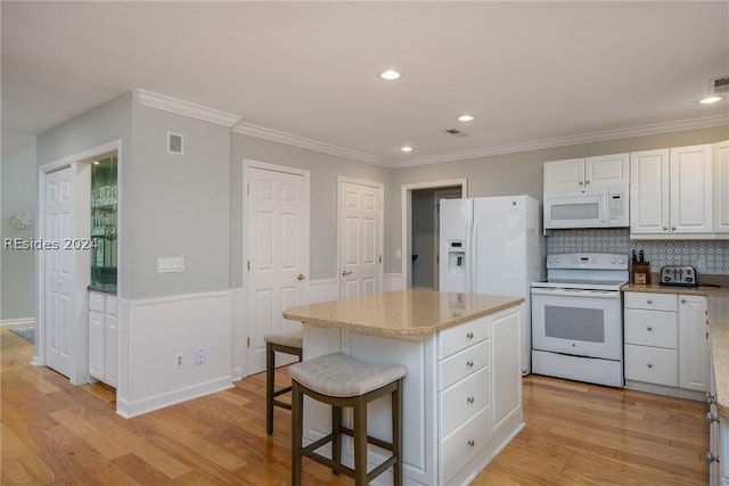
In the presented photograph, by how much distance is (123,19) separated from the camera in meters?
2.12

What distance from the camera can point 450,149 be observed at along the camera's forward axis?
507cm

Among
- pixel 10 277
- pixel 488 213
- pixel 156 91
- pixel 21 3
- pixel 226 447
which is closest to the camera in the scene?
pixel 21 3

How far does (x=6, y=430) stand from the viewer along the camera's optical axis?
288 cm

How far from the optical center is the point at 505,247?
4156 millimetres

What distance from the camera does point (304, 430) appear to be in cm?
255

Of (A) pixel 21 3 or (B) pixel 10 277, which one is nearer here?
(A) pixel 21 3

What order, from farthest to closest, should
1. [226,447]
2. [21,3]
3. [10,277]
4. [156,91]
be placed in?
[10,277] > [156,91] > [226,447] > [21,3]

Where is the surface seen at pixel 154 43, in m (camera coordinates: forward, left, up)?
(2.38, 1.16, 1.10)

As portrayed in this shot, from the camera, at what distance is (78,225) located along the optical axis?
3764 millimetres

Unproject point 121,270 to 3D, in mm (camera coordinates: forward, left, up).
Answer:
(3213, 1819, -205)

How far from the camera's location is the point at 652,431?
2.88 metres

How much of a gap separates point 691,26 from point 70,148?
467 cm

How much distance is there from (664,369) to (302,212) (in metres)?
3.59

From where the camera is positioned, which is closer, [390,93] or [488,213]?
[390,93]

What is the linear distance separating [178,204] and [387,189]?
304 centimetres

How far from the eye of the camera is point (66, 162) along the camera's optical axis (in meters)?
3.88

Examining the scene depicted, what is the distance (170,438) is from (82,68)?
7.99 ft

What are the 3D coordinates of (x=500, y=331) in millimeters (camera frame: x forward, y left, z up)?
(2660, -843, -550)

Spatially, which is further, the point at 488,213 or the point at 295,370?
the point at 488,213

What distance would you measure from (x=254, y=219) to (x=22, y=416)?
2.30 metres

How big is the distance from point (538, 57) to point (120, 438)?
11.5 ft

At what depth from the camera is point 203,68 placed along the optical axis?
2.72 meters
